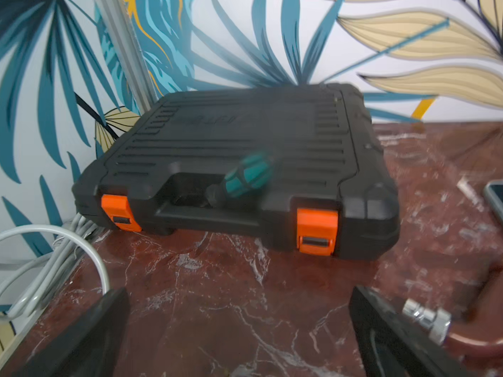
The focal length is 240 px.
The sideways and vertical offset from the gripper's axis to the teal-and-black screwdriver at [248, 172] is 0.9 centimetres right and 2.0 centimetres down.
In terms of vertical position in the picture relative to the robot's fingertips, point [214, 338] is further down.
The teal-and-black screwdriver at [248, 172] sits 13.5 centimetres from the gripper's fingertips.
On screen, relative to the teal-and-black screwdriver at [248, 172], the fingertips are lower.
